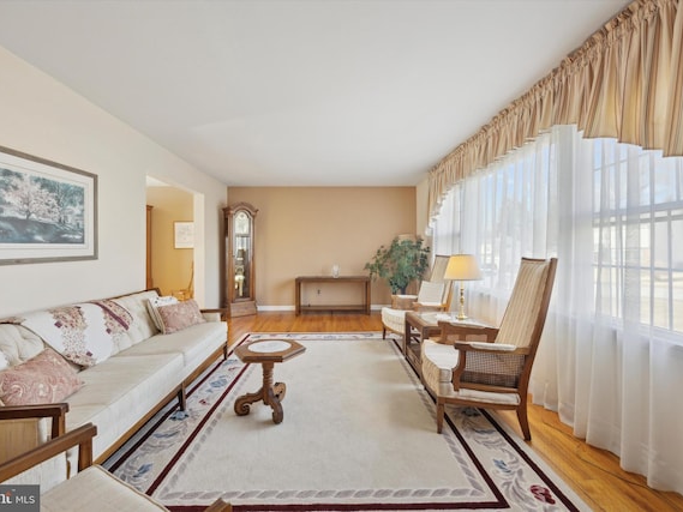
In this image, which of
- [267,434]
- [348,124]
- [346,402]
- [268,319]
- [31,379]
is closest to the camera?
[31,379]

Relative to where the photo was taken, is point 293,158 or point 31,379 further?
point 293,158

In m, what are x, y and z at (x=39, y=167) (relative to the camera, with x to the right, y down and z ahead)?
(-2.19, -0.64, 2.30)

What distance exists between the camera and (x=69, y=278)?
2.57m

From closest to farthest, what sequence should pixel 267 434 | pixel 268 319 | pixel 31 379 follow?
1. pixel 31 379
2. pixel 267 434
3. pixel 268 319

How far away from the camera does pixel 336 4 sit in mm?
1634

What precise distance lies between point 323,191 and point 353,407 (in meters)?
4.61

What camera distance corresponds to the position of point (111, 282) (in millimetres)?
3046

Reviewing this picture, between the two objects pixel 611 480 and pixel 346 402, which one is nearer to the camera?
pixel 611 480

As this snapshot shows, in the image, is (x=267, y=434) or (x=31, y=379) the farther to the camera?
(x=267, y=434)

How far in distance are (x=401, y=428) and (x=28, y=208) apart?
3033 mm

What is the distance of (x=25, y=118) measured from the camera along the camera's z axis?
220cm

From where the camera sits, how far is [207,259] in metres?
5.34

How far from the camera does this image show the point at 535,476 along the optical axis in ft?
5.58

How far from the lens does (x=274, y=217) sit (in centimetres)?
628

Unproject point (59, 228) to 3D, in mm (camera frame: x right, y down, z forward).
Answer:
(-2210, -216, 2480)

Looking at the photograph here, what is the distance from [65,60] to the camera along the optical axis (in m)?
2.15

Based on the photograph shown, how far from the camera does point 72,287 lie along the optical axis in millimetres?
2605

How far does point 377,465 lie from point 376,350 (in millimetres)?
2066

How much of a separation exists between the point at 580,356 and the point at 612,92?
1.62 meters

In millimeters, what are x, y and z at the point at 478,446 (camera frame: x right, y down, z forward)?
(848, 1182, 1968)

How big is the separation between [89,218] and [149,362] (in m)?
1.49

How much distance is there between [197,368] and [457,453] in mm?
2107
